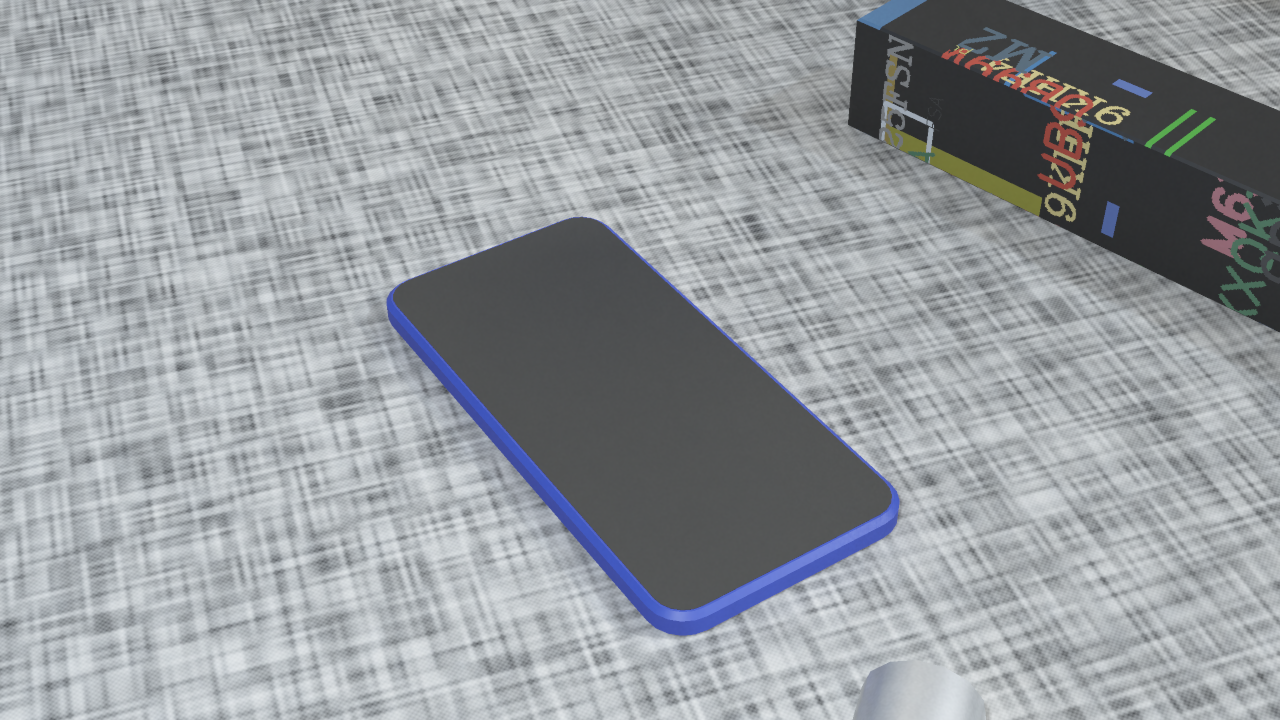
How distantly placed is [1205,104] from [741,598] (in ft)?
0.708

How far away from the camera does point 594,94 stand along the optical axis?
575mm

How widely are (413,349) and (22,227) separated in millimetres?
141

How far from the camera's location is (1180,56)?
1.939ft

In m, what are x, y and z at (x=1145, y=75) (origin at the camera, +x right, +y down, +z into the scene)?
(0.151, -0.085, 0.505)

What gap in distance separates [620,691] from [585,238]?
161 millimetres

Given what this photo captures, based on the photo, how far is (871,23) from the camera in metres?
0.530

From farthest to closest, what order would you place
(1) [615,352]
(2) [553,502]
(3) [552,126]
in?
(3) [552,126] → (1) [615,352] → (2) [553,502]

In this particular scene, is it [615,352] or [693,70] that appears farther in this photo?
[693,70]

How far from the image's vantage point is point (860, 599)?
15.83 inches

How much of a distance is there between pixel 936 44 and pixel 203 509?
0.852 ft

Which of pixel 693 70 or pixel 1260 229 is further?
pixel 693 70

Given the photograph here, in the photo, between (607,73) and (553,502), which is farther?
(607,73)

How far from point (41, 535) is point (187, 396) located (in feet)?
0.189

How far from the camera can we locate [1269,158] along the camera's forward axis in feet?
1.544

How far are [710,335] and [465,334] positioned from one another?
2.66 inches

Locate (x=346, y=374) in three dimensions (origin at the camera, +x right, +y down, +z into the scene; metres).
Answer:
(-0.081, 0.004, 0.465)

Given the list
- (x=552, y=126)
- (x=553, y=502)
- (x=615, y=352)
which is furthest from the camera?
(x=552, y=126)

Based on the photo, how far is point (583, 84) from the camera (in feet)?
1.902

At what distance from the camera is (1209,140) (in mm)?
478

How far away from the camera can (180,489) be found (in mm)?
432

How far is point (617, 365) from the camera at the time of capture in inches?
17.90

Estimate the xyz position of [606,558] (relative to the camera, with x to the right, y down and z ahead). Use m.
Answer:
(-0.008, 0.047, 0.403)
